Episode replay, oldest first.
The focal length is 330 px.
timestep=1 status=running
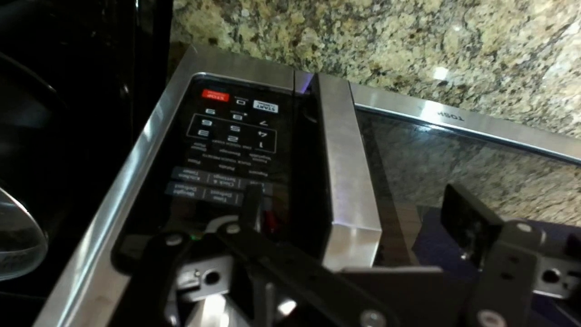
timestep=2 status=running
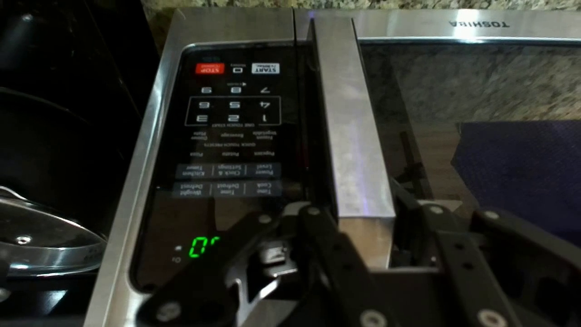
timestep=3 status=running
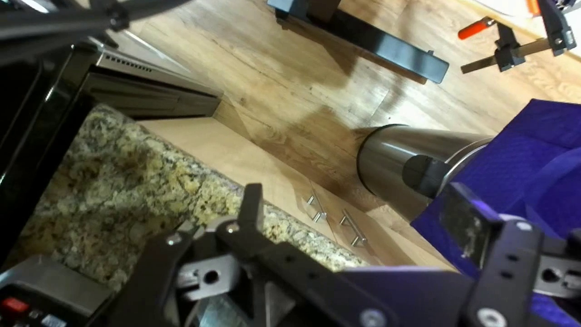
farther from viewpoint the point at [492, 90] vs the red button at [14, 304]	the point at [492, 90]
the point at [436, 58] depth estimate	1.22 m
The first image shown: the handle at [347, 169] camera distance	0.18 m
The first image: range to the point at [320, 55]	0.35 m
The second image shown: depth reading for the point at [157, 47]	0.34 m
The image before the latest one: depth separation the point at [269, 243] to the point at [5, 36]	0.16 m
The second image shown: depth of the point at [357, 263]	0.09 m
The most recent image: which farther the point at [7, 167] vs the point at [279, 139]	the point at [279, 139]
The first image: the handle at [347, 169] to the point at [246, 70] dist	0.17 m
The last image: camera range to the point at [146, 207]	0.41 m
